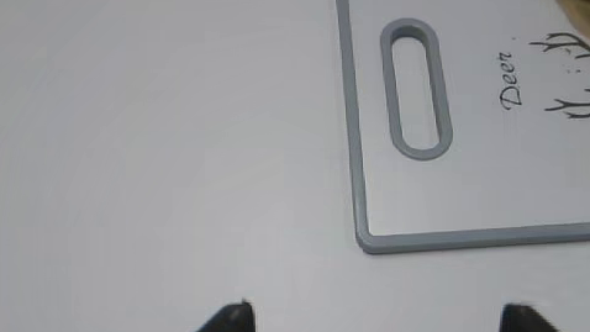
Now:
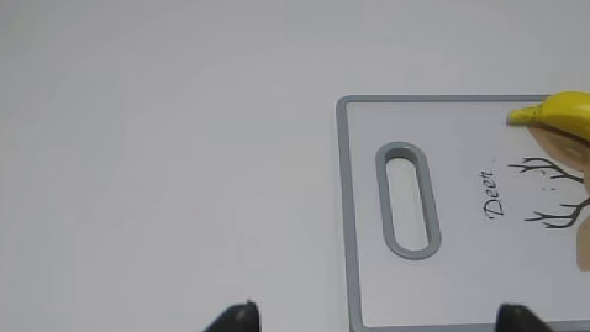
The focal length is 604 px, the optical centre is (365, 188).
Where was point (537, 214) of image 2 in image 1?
[559, 102]
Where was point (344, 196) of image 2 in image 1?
[347, 87]
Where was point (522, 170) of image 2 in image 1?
[545, 49]
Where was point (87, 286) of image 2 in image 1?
[78, 196]
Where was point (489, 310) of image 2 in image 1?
[502, 213]
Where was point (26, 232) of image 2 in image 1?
[6, 136]
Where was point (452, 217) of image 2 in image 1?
[465, 109]
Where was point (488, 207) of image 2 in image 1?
[504, 96]
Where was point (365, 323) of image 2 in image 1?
[371, 232]
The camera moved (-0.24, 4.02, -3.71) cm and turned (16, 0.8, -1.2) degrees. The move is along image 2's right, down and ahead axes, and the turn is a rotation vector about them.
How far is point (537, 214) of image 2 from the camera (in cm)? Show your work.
Match in image 1: (559, 102)
Lens distortion: small
Without the rotation = (559, 102) rotated by (-16, -0.8, 1.2) degrees = (550, 276)
Parallax in y = 276 - 214 = 62 px
Pixels from centre = 276 - 188 = 88 px
Depth = (focal length * move down - pixels from centre * move ahead) / parallax = (604 * 4.02 - 88 * (-3.71)) / 62 = (2428.08 - (-326.48)) / 62 = 2754.56 / 62 = 44.4 cm
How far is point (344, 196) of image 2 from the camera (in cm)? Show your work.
Match in image 1: (347, 87)
Lens distortion: small
Without the rotation = (347, 87) rotated by (-16, -0.8, 1.2) degrees = (339, 256)
Parallax in y = 256 - 196 = 60 px
Pixels from centre = 256 - 188 = 68 px
Depth = (focal length * move down - pixels from centre * move ahead) / parallax = (604 * 4.02 - 68 * (-3.71)) / 60 = (2428.08 - (-252.28)) / 60 = 2680.36 / 60 = 44.7 cm
